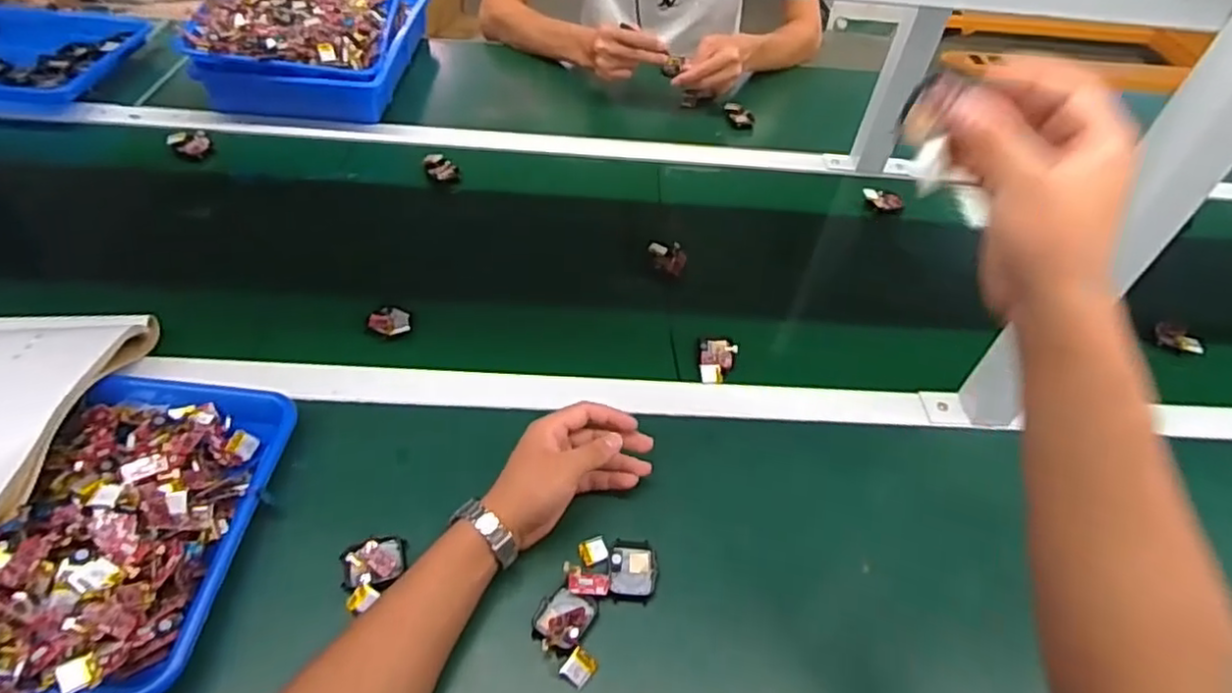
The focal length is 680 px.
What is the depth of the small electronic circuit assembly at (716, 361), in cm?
68.3
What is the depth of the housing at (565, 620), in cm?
50.1
